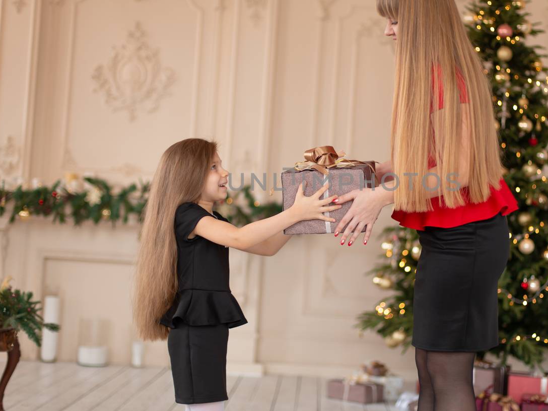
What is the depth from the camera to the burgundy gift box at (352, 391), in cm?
419.9
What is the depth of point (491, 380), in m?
4.07
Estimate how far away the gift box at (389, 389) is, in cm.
428.1
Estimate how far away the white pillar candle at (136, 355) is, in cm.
486.7
